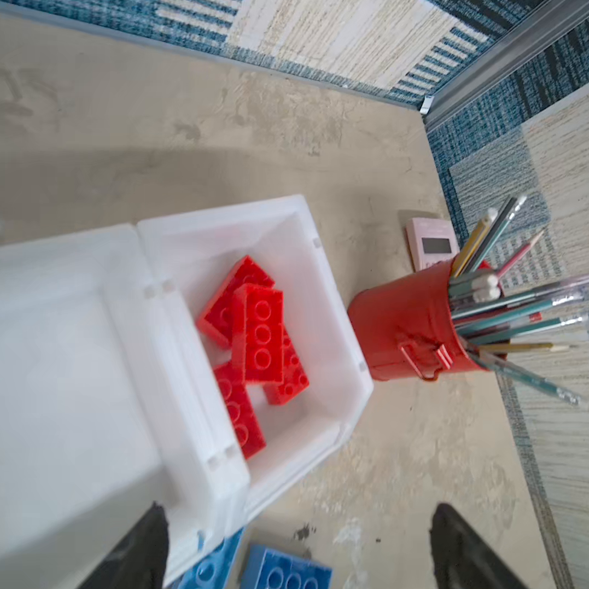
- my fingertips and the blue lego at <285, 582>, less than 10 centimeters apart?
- no
